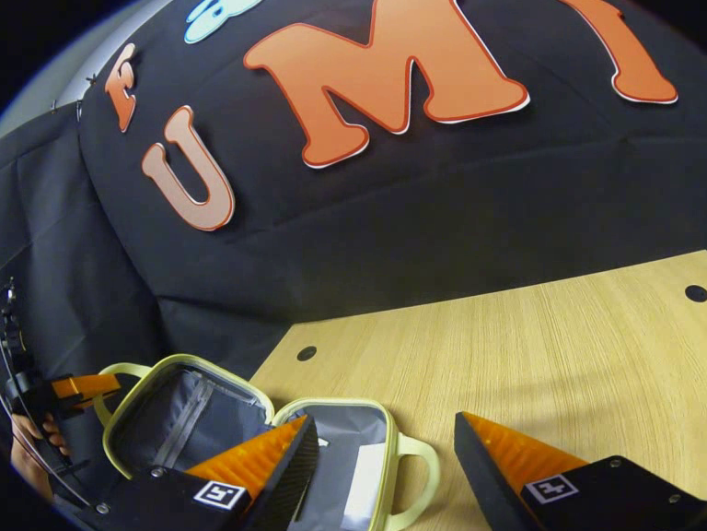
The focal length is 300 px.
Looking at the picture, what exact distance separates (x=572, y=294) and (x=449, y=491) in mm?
433

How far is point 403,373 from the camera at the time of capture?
46.7 cm

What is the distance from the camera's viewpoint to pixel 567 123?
0.954 feet

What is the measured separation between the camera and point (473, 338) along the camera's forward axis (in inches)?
18.44

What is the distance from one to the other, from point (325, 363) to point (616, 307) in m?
0.583

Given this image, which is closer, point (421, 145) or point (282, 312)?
point (421, 145)

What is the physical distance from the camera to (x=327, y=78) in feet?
1.182

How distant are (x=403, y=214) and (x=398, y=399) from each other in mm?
344

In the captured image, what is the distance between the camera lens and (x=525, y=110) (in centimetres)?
30.4

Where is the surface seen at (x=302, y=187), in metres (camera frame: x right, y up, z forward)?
(-0.091, 0.156, 0.501)

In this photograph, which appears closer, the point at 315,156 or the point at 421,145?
the point at 421,145

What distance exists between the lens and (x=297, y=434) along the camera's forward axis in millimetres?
122

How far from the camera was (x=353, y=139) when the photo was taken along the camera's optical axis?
16.47 inches

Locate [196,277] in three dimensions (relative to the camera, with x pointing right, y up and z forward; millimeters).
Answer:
(-443, -30, 750)

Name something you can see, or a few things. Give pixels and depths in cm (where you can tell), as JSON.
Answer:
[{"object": "lid", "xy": [182, 413]}, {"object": "small yellow-green suitcase", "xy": [338, 506], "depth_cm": 25.8}, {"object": "cable", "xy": [5, 354]}, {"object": "wooden table", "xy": [569, 358], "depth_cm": 33.1}]

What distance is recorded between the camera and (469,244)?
486mm

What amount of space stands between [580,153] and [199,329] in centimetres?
98.9

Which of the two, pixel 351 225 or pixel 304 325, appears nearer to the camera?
pixel 351 225
